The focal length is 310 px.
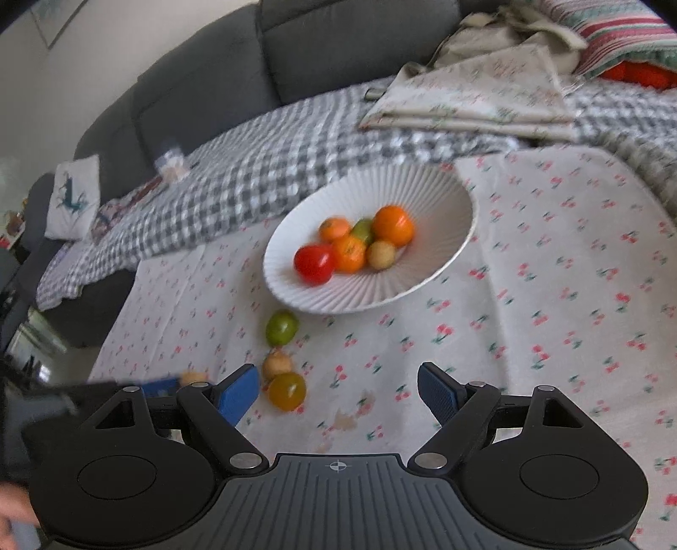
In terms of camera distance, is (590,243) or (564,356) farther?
(590,243)

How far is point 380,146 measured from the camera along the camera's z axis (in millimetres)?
390

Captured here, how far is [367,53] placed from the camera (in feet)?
2.105

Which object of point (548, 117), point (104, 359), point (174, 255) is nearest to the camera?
point (548, 117)

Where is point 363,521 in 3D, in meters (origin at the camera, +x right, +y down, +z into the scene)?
(0.004, 0.037, 0.042)

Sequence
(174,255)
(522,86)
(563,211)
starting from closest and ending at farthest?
(563,211)
(522,86)
(174,255)

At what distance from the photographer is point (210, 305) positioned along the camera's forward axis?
1.245 ft

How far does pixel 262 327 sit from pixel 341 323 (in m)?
0.087

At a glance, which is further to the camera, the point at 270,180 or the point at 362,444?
the point at 270,180

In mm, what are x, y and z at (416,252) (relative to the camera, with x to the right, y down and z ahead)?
(71, -37, 281)

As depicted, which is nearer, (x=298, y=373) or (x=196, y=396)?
(x=196, y=396)

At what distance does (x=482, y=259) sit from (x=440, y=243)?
44mm

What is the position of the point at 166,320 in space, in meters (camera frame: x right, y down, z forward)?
(-0.248, 0.039, 0.405)

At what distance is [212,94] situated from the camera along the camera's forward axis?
2.647 feet

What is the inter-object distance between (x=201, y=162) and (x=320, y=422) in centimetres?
73.1

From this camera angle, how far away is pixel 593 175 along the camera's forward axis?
0.239 meters

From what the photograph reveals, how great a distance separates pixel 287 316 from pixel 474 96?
0.422 metres

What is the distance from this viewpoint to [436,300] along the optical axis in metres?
0.257

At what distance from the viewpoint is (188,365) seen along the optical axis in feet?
1.072

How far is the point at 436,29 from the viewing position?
555 millimetres

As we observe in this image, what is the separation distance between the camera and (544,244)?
0.239 meters

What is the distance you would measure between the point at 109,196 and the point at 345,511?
1.467m

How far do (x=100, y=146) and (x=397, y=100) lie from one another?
1282mm
